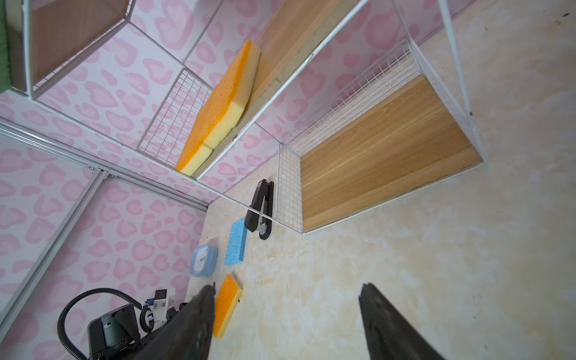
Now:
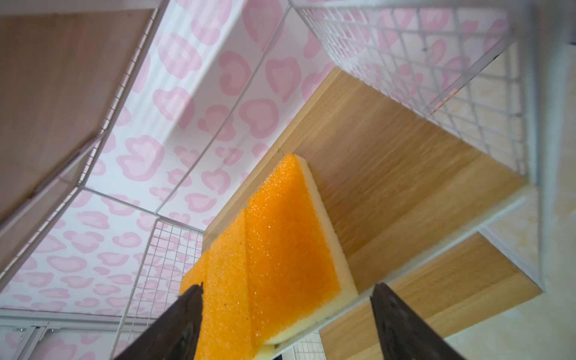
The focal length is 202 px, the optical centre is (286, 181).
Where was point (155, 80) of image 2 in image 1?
out of view
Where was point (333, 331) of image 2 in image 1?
[312, 198]
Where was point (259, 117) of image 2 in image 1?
out of view
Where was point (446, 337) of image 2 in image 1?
[394, 199]
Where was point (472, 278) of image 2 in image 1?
[431, 154]
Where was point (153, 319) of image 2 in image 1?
[182, 192]
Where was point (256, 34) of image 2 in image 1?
out of view
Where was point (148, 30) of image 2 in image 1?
out of view
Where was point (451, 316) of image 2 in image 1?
[403, 182]
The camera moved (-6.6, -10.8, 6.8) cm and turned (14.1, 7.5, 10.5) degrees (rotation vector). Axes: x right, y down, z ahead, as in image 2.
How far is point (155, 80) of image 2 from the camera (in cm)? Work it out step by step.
Match in image 1: out of view, so can't triangulate
Estimated depth ≈ 30.2 cm
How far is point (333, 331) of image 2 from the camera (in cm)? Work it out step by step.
Match in image 1: (312, 198)
Lens distortion: small, but non-square pixels can throw off triangulation
Estimated depth ≈ 34.4 cm
